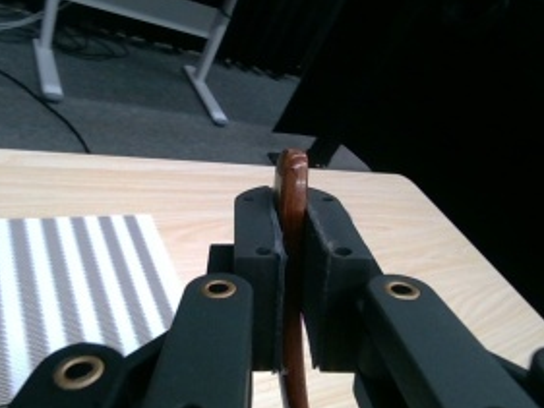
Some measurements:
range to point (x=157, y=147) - 1.6 metres
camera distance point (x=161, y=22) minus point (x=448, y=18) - 0.3 metres
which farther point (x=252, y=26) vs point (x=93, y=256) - Point (x=252, y=26)
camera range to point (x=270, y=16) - 2.4 metres
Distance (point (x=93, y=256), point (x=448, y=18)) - 1.6 metres
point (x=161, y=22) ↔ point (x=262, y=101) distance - 0.7 metres
